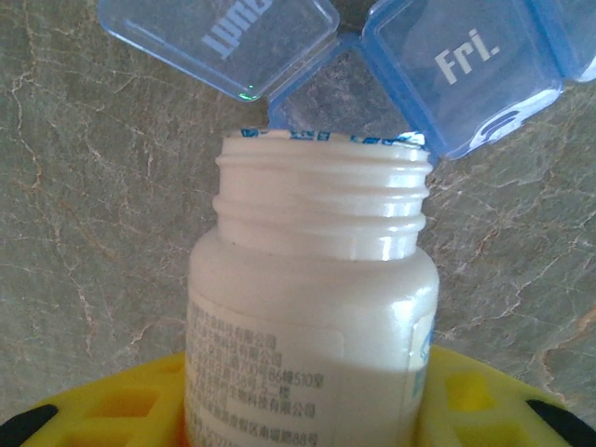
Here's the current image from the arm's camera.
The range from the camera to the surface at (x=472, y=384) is 7.0 cm.
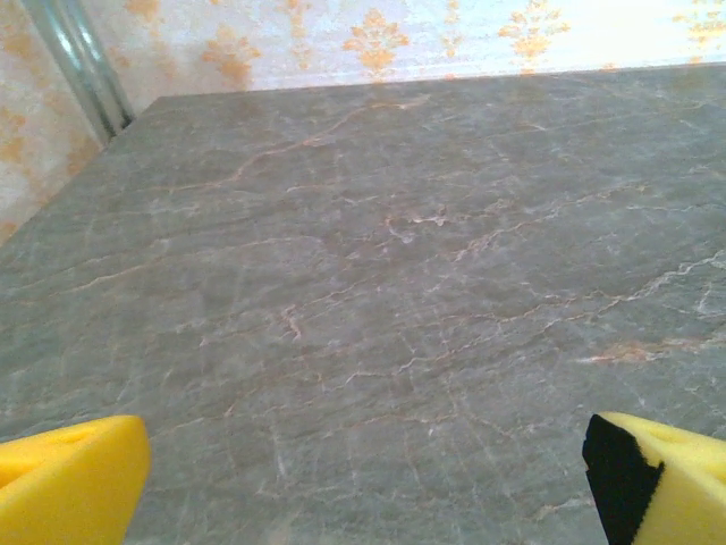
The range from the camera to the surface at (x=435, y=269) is 24.1 cm.
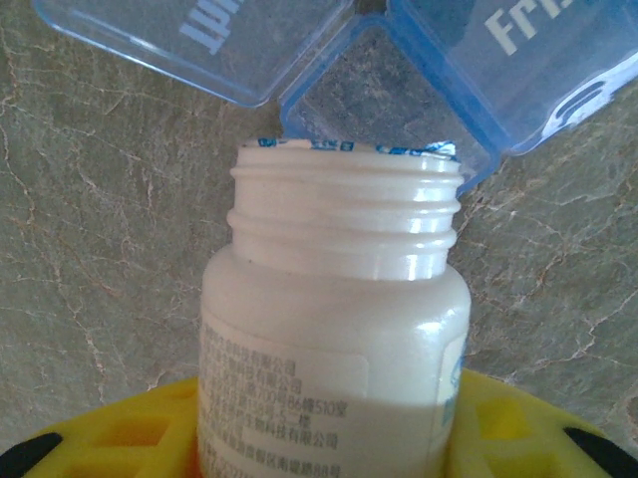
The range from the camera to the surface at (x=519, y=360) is 13.6 cm.
